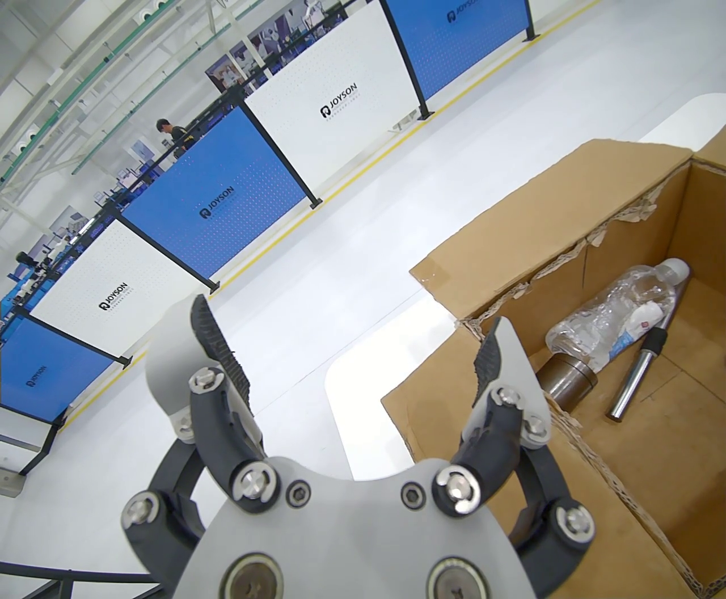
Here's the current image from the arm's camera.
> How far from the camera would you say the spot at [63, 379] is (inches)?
112.6 inches
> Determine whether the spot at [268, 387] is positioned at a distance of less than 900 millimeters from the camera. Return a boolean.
false
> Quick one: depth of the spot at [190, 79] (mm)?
6216 millimeters
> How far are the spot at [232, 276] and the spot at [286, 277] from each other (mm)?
920 millimeters
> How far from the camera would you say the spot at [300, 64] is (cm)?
212.3 centimeters
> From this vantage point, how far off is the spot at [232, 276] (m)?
2.784 meters
